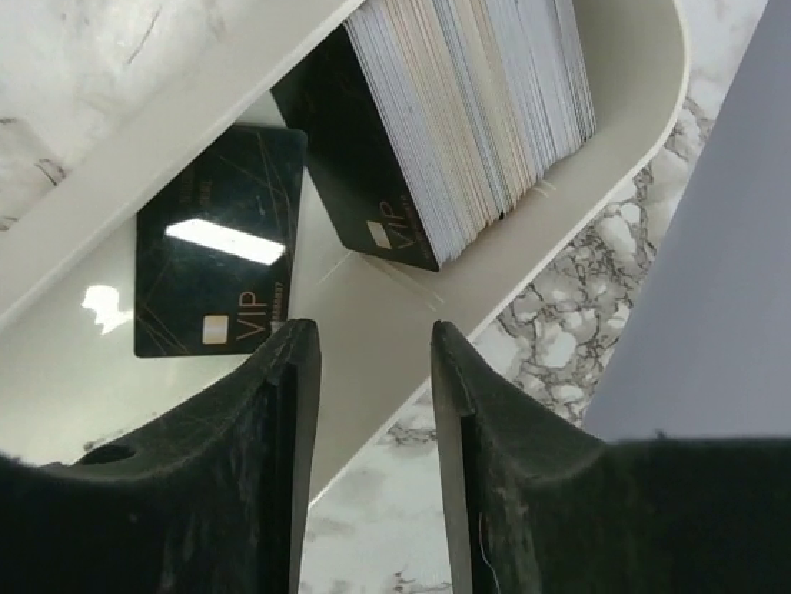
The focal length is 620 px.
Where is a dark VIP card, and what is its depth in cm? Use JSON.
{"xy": [220, 218], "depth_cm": 20.8}
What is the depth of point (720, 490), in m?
0.03
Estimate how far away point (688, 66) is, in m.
0.19
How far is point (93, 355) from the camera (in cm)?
21.5
